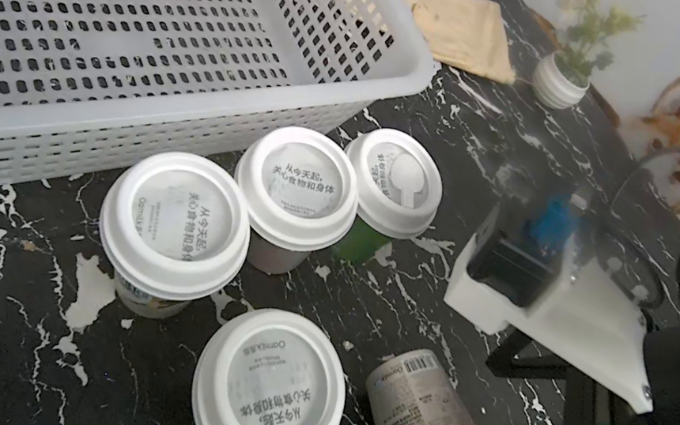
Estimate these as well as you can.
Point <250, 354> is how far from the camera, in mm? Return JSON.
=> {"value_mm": 249}
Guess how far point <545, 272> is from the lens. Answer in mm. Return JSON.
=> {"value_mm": 226}
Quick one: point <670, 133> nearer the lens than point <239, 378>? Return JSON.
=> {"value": false}
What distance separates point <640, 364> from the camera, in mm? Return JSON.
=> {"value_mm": 237}
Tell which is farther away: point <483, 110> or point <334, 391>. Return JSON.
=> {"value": "point <483, 110>"}
